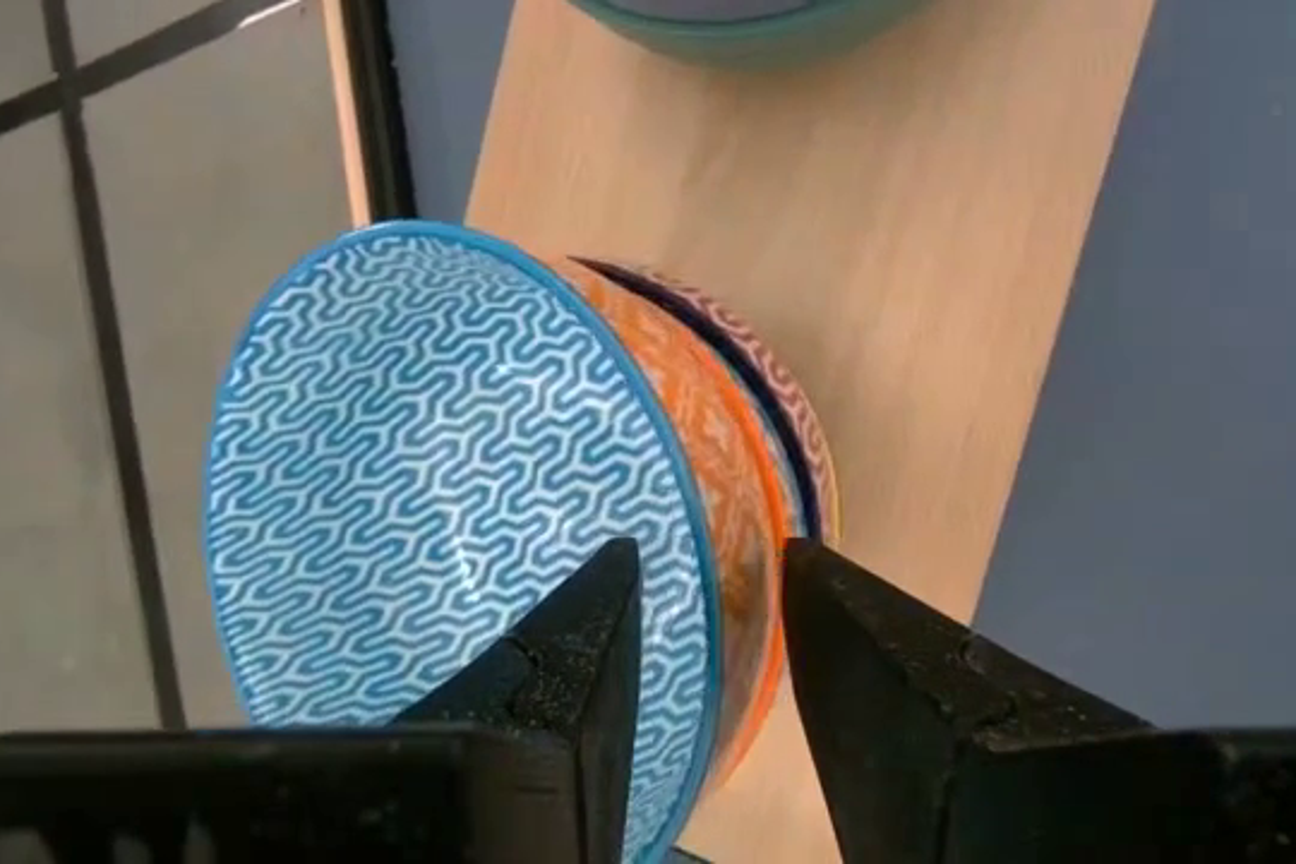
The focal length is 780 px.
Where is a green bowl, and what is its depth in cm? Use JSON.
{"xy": [790, 37], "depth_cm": 18.8}
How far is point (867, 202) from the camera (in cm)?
23.3
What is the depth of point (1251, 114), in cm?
34.0
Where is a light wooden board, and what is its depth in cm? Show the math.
Position in the image: (860, 190)
Edges: (486, 143), (1059, 311)
Span in pixels = √((1059 − 486)² + (311 − 143)²) = 597 px
Real span ≈ 19.2 cm
Depth = focal length × real span / span in pixels = 780 × 19.2 / 597 = 25.1 cm
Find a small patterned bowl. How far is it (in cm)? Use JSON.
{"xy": [726, 334], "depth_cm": 15.4}
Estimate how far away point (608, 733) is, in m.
0.07
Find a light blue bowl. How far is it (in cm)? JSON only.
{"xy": [445, 445], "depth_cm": 16.9}
